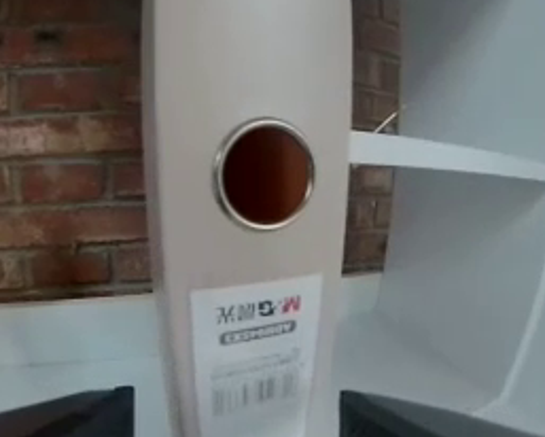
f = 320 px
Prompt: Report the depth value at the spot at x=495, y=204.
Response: roughly 312 mm

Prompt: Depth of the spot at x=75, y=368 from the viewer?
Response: roughly 314 mm

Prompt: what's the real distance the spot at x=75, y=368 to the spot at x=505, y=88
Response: roughly 569 mm

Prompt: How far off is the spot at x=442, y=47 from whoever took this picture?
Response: roughly 356 mm

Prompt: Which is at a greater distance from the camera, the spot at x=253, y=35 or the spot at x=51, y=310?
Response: the spot at x=51, y=310

